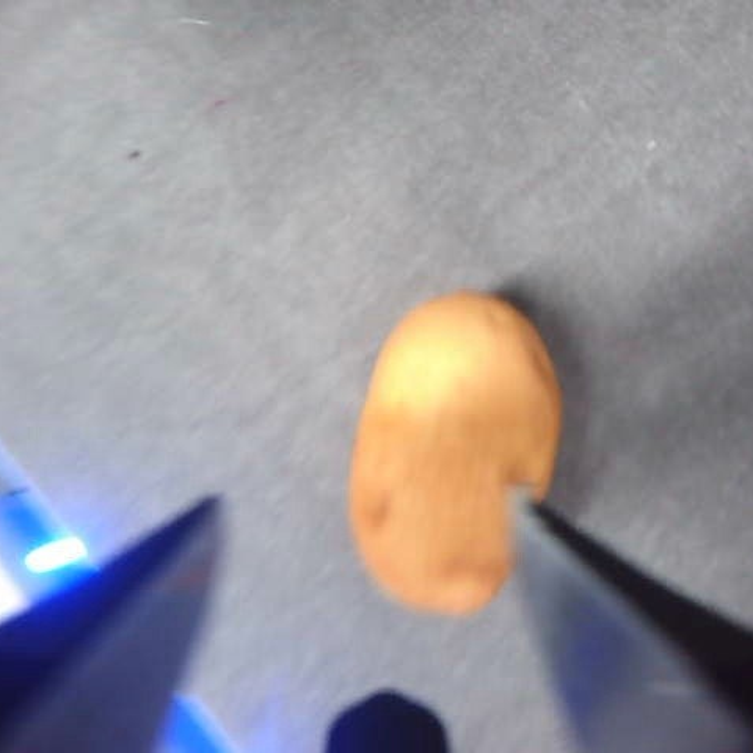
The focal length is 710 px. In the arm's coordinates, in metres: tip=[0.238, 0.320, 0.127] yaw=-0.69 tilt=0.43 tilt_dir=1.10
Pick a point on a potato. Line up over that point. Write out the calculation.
Potato: at (457, 447)
Spot straight below the gripper: (397, 478)
Error right in the image ≈ 0.016 m
Error up in the image ≈ 0.008 m
Image right, in the arm's axes = (cos(yaw), sin(yaw)) = (cos(-0.69), sin(-0.69)) = (0.771, -0.637)
Image up, in the arm's axes = (-sin(yaw), cos(yaw)) = (0.637, 0.771)
Move = error right × image right + error up × image up = 0.016 × (0.771, -0.637) + 0.008 × (0.637, 0.771) = (0.017, -0.004) m
Target = tip + move = (0.238, 0.320) + (0.017, -0.004) = (0.255, 0.316) m
Distance to move = √(0.017² + (-0.004)²) = 0.017 m
Lined up before the move (within 0.02 m)? 0.017 < 0.02, so yes
